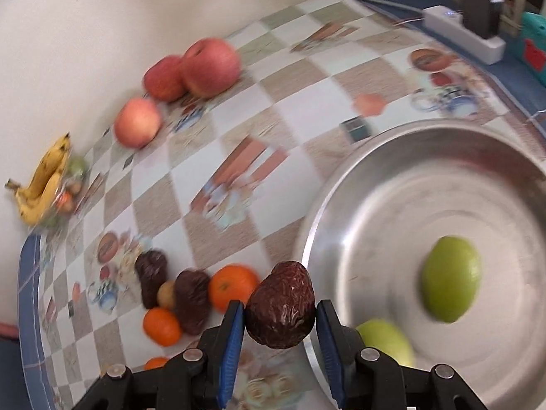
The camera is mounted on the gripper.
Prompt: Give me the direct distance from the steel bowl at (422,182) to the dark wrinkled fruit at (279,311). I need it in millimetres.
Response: That's roughly 146 millimetres.

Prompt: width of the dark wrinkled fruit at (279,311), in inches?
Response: 1.5 inches, roughly.

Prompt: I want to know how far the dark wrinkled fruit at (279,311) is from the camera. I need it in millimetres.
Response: Maybe 108 millimetres.

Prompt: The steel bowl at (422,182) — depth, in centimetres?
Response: 16.8 centimetres or so.

